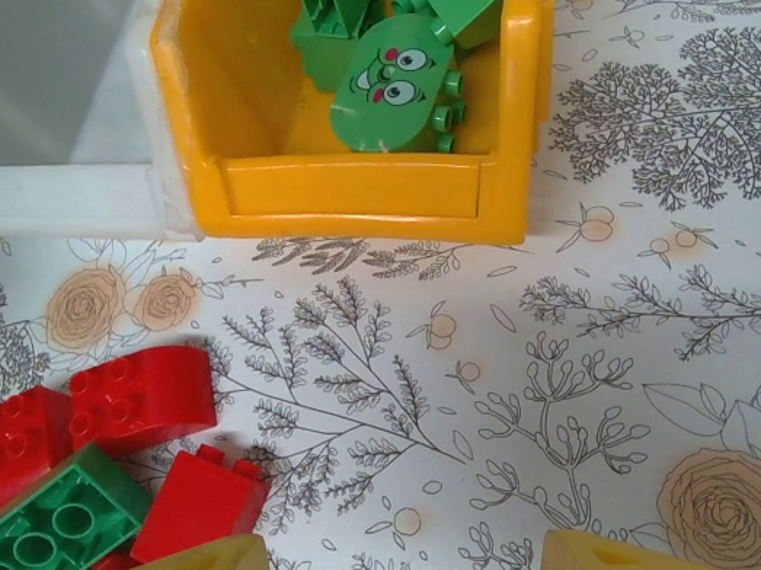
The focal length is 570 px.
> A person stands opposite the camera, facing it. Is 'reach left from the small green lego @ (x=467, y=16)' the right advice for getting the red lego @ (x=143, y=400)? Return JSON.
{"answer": "no"}
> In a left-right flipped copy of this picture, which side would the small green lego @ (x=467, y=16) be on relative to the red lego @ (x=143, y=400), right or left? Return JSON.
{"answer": "left"}
